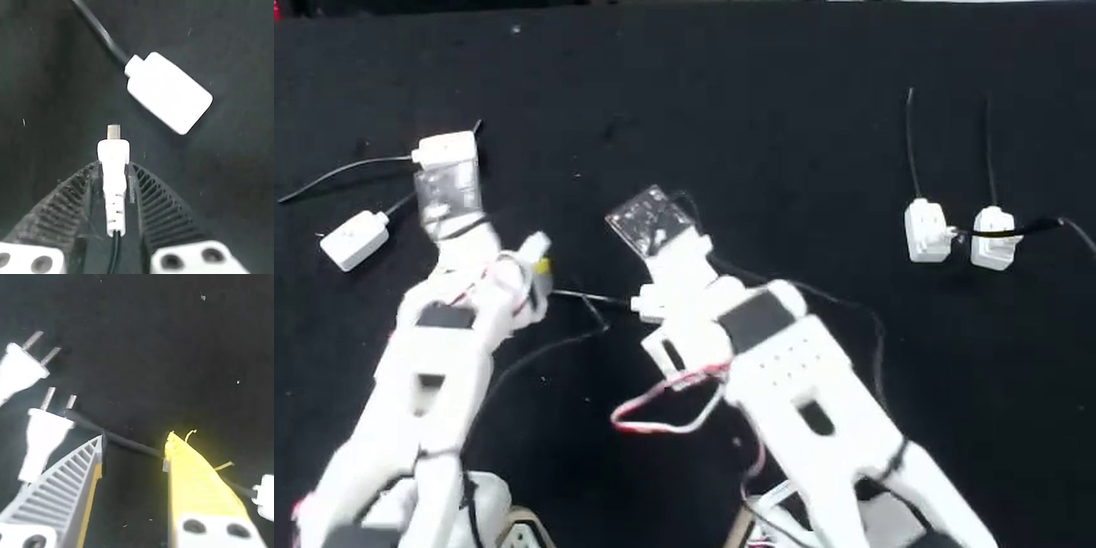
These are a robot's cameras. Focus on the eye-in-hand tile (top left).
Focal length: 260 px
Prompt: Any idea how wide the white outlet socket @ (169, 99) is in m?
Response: 0.032 m

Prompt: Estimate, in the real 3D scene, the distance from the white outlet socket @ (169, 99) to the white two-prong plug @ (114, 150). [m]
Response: 0.054 m

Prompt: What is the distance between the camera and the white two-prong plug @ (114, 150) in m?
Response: 0.126 m

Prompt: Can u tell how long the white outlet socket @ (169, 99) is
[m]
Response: 0.057 m

